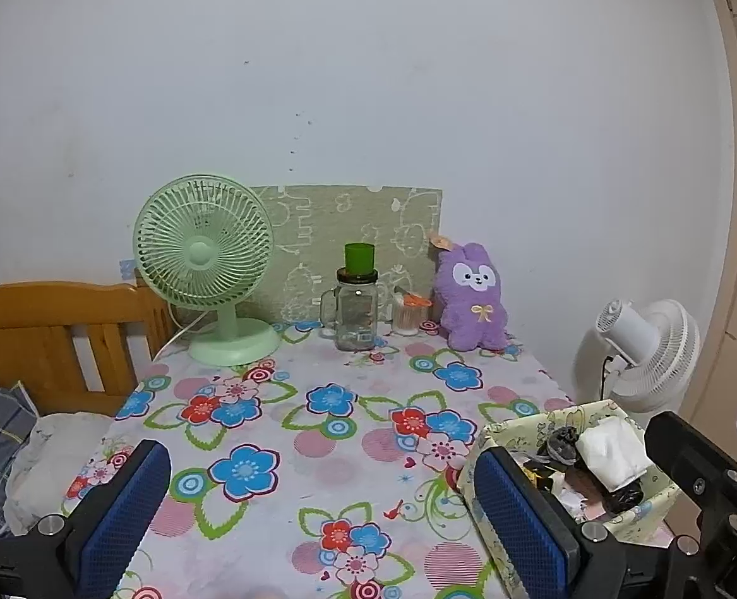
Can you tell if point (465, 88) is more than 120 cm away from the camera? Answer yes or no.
No.
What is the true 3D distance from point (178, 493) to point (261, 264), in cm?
35.1 cm.
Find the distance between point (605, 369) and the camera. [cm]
79.8 cm.
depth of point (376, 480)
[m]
0.406 m.
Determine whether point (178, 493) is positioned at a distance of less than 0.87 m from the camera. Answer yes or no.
Yes.
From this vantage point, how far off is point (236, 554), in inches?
11.6 in.
